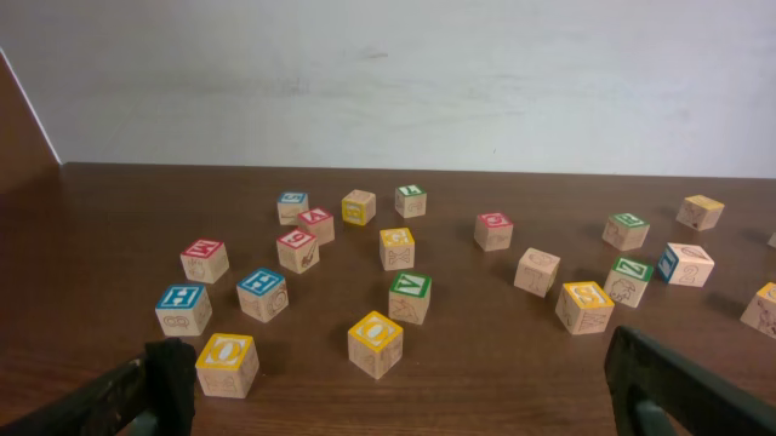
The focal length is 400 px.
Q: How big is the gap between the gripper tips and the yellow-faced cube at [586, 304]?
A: 11 inches
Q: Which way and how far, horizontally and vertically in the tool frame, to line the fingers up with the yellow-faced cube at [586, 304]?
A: 6 inches right, 5 inches down
